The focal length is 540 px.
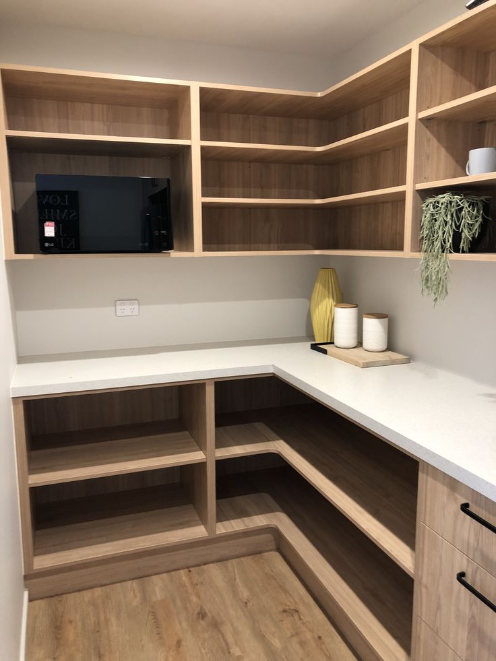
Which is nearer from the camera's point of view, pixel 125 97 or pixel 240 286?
pixel 125 97

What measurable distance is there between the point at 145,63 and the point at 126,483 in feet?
6.83

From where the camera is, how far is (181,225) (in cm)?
257

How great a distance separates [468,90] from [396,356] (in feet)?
3.55

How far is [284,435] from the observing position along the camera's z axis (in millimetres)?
2582

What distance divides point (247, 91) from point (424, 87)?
821 millimetres

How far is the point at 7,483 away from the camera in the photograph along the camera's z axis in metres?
1.75

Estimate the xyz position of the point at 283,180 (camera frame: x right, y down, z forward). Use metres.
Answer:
(0.19, -0.79, 2.81)

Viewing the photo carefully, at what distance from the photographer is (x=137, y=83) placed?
2.24 m

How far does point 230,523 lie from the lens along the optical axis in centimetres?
247

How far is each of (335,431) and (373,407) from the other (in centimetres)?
91

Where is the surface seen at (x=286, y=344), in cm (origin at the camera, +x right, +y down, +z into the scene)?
(20, 7, 279)

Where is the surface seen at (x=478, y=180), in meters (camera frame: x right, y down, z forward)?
(0.70, -0.46, 1.62)

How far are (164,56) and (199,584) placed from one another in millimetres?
2427

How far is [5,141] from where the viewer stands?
6.85 ft

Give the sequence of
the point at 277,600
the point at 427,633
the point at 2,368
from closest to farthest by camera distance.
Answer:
the point at 427,633 → the point at 2,368 → the point at 277,600

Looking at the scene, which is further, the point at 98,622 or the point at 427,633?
the point at 98,622

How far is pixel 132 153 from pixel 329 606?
83.5 inches

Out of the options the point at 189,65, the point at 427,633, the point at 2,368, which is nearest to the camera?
the point at 427,633

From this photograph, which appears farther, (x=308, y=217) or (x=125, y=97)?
(x=308, y=217)

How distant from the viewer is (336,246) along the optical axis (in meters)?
2.94

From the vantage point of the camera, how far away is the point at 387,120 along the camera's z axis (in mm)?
2400

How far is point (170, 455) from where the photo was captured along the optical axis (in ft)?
7.80
